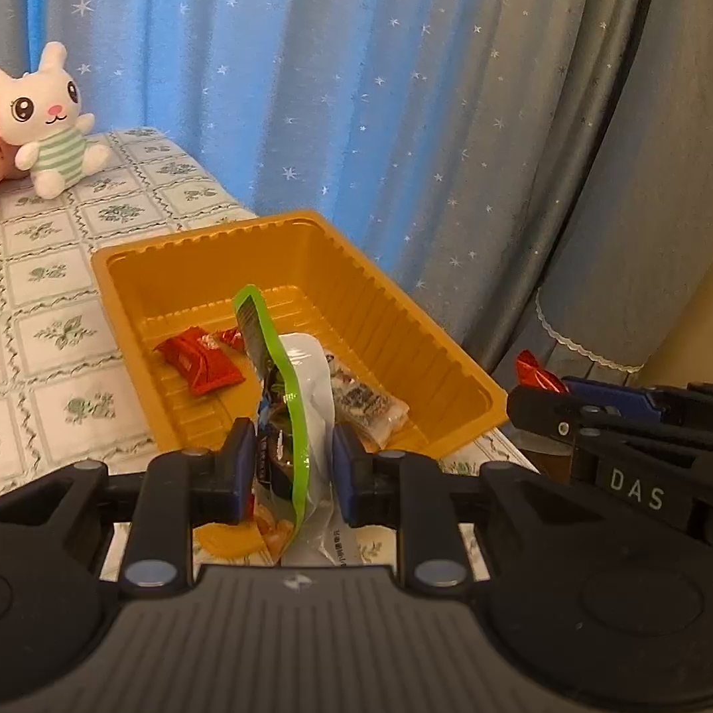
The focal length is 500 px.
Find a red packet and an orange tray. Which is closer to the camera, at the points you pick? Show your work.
Red packet: at (199, 359), depth ≈ 35.5 cm
Orange tray: at (375, 284), depth ≈ 39.2 cm
Comparison: 35.5 < 39.2
Closer: red packet
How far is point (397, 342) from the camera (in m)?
0.375
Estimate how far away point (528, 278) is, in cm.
122.7
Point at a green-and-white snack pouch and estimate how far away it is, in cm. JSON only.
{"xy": [289, 415], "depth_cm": 13.5}
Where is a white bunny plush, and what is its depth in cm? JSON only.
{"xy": [43, 117], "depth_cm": 49.4}
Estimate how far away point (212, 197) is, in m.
0.577
